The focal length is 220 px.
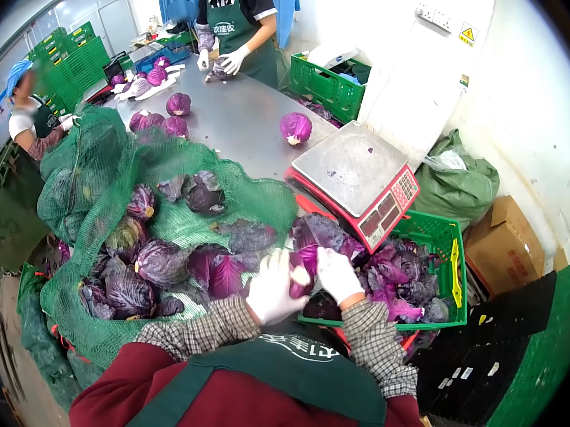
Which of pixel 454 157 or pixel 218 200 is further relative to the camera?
pixel 454 157

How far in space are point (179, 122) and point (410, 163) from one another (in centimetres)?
123.4

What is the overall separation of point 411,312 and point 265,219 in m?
0.521

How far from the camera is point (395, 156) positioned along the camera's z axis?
1.897 feet

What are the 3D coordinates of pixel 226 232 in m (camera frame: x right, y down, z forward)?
(-0.150, 0.050, 0.548)

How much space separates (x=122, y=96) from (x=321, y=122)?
1.133 meters

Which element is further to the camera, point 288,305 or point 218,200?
point 218,200

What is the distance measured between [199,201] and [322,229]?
315 millimetres

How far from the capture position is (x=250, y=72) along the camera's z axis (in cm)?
107.2

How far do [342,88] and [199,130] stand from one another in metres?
0.902

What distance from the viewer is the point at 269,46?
3.285ft

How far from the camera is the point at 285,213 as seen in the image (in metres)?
0.550

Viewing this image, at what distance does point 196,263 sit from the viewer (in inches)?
19.22

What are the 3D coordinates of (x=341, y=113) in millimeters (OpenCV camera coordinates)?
(372, -642, 1275)

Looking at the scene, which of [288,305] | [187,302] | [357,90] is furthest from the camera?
[357,90]

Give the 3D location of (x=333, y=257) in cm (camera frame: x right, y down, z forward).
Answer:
(9.6, 8.7, 41.8)

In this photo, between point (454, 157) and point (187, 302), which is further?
point (454, 157)

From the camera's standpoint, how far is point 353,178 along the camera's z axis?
525 millimetres

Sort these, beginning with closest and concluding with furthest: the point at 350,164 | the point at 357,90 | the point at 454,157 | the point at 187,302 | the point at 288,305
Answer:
the point at 288,305
the point at 187,302
the point at 350,164
the point at 454,157
the point at 357,90

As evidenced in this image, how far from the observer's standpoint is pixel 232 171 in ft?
1.784

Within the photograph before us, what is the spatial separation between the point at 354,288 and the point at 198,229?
1.396ft

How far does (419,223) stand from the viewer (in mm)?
740

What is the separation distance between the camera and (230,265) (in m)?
0.510
